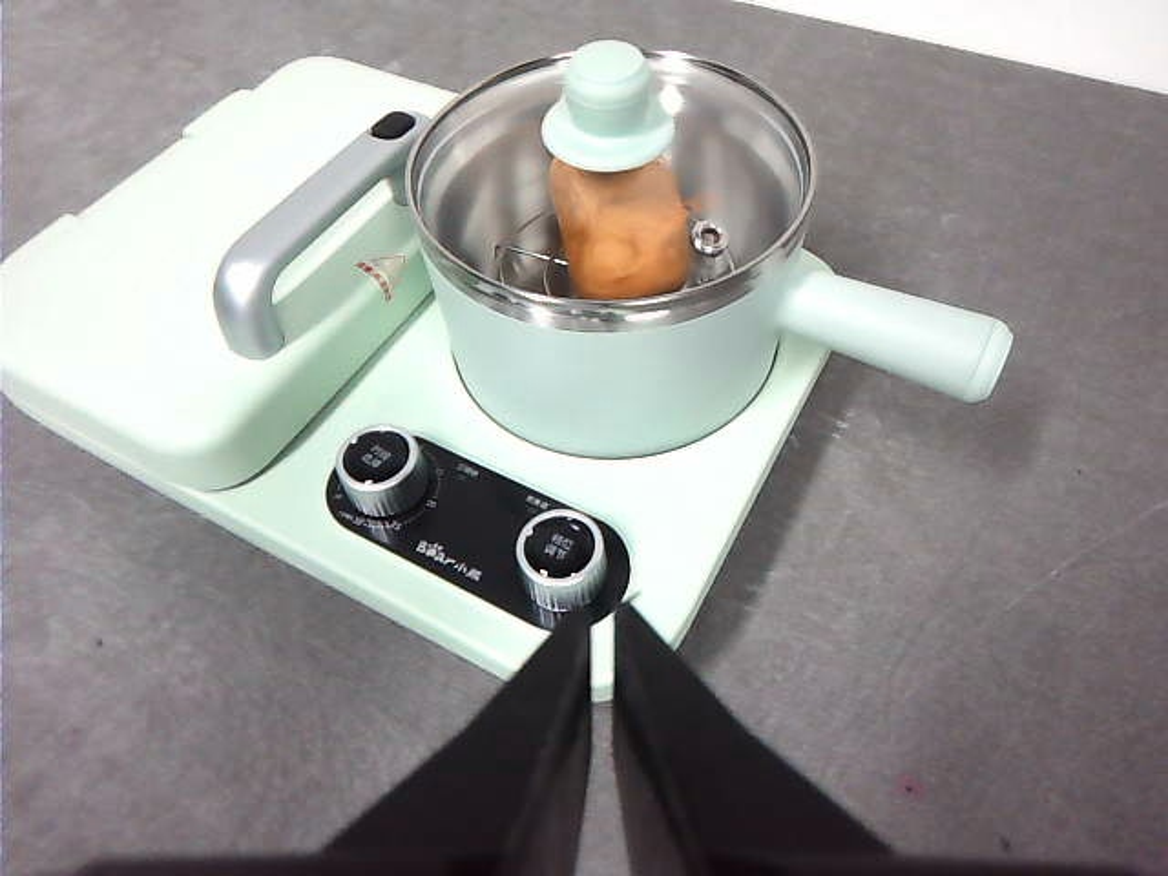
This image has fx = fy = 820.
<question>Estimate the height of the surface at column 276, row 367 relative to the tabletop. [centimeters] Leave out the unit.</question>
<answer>9.1</answer>
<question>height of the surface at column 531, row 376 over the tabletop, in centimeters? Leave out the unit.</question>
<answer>10.4</answer>
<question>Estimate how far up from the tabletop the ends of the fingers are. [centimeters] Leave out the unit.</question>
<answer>22.7</answer>
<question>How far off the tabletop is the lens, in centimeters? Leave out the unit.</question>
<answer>34.4</answer>
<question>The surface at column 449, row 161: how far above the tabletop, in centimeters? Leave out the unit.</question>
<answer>14.0</answer>
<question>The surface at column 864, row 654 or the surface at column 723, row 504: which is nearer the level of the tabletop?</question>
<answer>surface at column 864, row 654</answer>
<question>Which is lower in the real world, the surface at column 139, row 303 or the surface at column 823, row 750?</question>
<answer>surface at column 823, row 750</answer>
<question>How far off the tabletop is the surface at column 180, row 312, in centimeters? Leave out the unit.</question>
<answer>9.3</answer>
